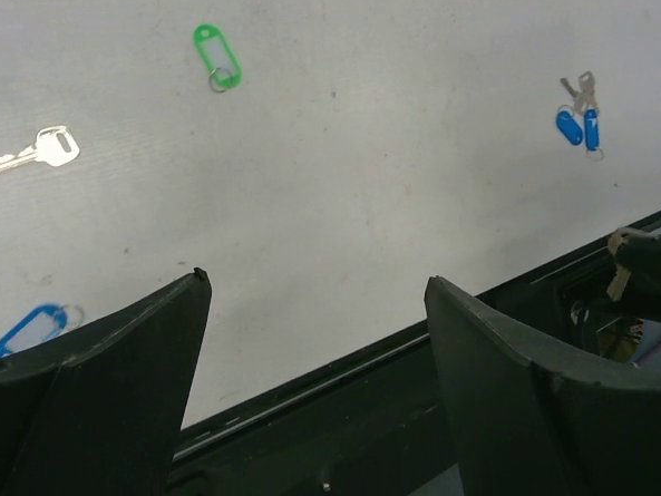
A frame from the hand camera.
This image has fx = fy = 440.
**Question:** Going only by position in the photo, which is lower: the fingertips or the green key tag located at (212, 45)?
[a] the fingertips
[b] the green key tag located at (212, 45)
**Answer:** [a] the fingertips

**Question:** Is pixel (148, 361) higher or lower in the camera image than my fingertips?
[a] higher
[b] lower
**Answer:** [b] lower

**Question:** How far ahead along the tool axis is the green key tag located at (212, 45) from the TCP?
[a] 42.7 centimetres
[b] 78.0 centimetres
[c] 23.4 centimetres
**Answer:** [c] 23.4 centimetres

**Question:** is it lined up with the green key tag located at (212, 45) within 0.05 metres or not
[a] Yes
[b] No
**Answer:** [b] No

